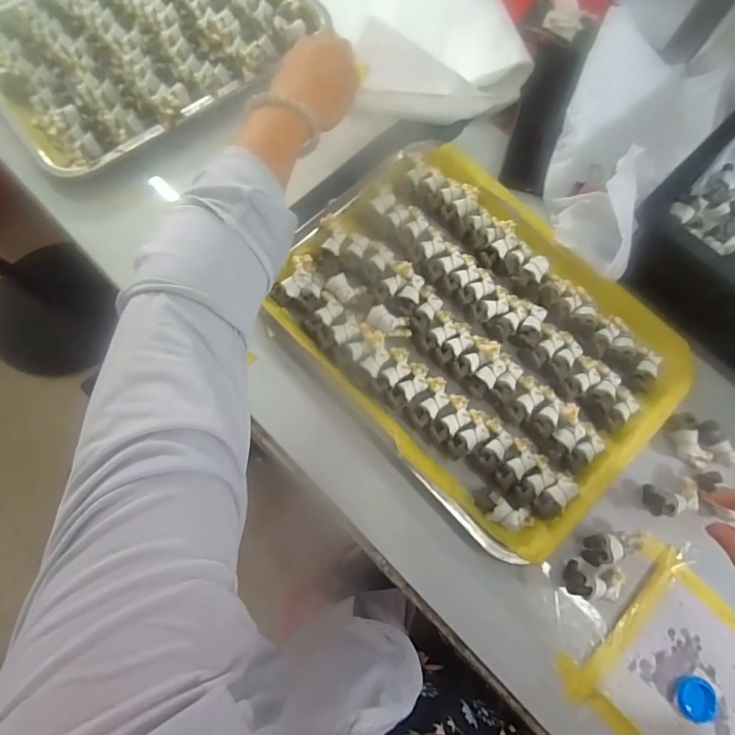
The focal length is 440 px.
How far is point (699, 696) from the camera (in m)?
0.329
